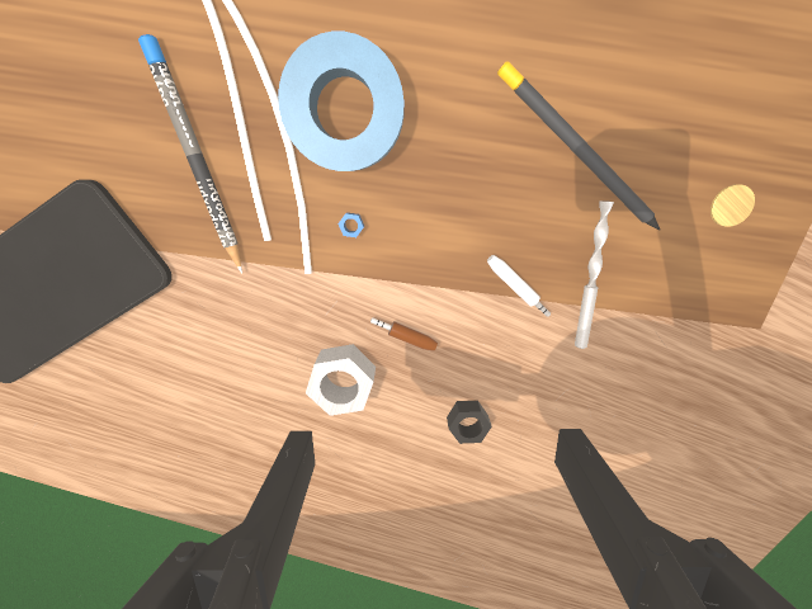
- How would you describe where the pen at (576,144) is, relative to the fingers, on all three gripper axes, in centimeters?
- Right by 8.0 cm, then up by 11.4 cm, then forward by 10.2 cm
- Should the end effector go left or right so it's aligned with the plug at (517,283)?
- Right
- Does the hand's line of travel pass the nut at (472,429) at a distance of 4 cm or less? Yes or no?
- No
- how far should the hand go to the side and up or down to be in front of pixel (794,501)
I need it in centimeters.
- Right by 29.3 cm, then down by 14.5 cm
